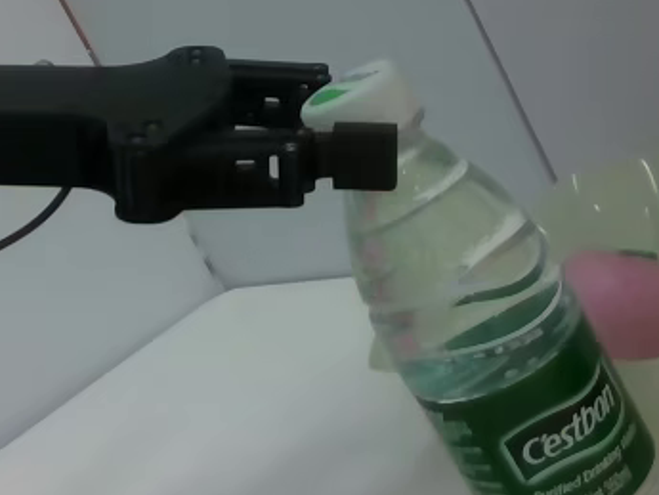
The point at (67, 354) is further than the pink peach at (640, 306) by how much? Use centimetres.
Answer:
About 43.8cm
the depth at the point at (507, 119)? Use centimetres.
Answer:
About 65.2cm
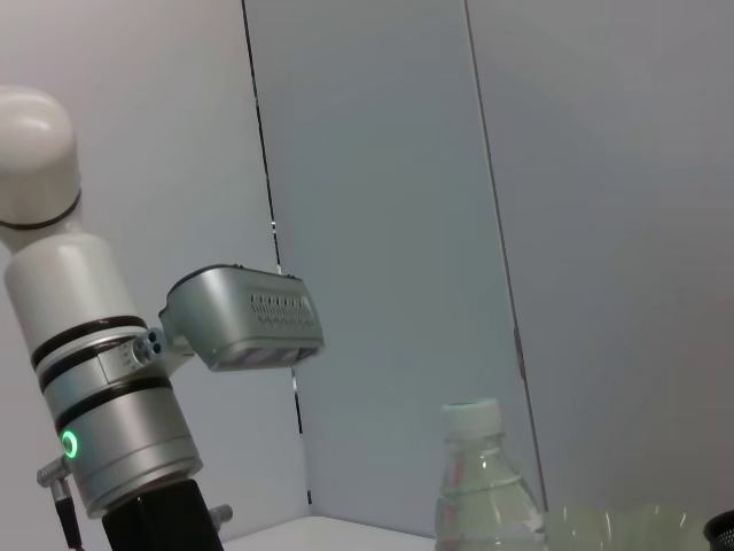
the depth at the point at (529, 524)? Use centimetres.
Answer:
About 35.6cm
